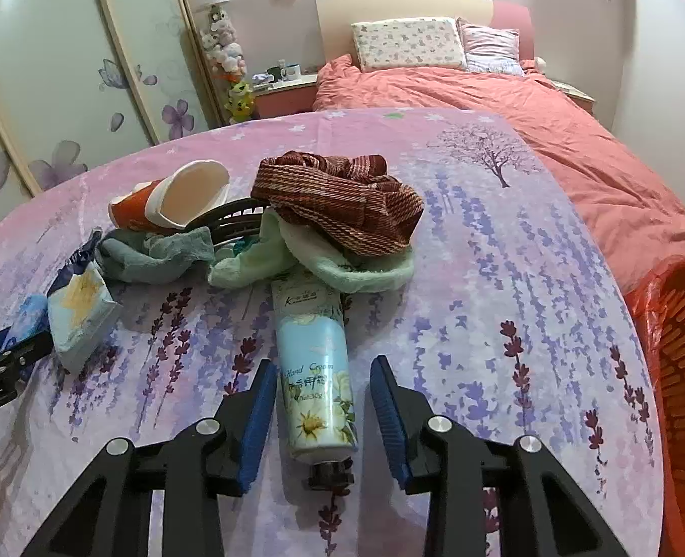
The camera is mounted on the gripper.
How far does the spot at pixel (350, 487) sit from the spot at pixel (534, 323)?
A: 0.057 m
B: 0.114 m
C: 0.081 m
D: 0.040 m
B
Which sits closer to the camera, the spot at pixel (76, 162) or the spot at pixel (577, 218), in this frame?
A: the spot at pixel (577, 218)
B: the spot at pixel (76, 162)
A
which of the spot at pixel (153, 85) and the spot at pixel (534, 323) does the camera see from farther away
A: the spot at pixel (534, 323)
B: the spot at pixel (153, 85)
B
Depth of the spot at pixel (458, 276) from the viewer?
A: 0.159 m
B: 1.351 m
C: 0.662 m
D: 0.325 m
A
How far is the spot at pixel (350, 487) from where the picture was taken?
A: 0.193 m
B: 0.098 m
B
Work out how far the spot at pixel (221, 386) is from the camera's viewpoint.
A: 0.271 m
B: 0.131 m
B
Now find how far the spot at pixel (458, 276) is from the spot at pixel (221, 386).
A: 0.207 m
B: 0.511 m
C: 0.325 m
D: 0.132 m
D
